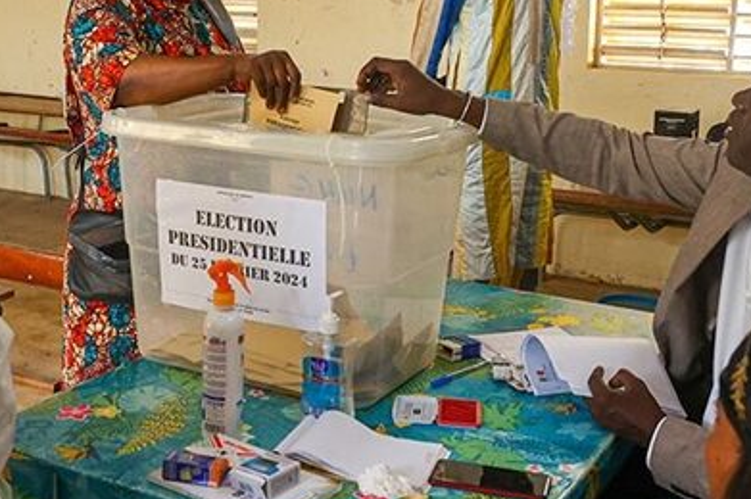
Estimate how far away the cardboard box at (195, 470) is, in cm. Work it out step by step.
Opposite edges: (161, 462), (229, 472)
Physical span across the view: about 9.4 cm
Span in the image = sqrt((229 - 161)^2 + (472 - 462)^2) = 69 px
Focal length: about 1060 px
Depth = focal length * physical span / span in the image = 1060 * 9.4 / 69 = 144.4 cm
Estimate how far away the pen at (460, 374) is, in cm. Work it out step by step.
Opposite edges: (429, 387), (490, 362)
Physical span across the view: about 11.8 cm
Span in the image = sqrt((490 - 429)^2 + (387 - 362)^2) = 66 px
Depth = focal length * physical span / span in the image = 1060 * 11.8 / 66 = 189.5 cm
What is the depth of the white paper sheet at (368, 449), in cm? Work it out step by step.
Opposite edges: (290, 431), (429, 477)
Physical span across the view: about 21.6 cm
Span in the image = sqrt((429 - 290)^2 + (477 - 431)^2) = 146 px
Depth = focal length * physical span / span in the image = 1060 * 21.6 / 146 = 156.8 cm
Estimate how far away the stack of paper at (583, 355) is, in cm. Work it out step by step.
Opposite edges: (519, 358), (671, 381)
Physical span across the view: about 27.1 cm
Span in the image = sqrt((671 - 519)^2 + (381 - 358)^2) = 154 px
Depth = focal length * physical span / span in the image = 1060 * 27.1 / 154 = 186.5 cm
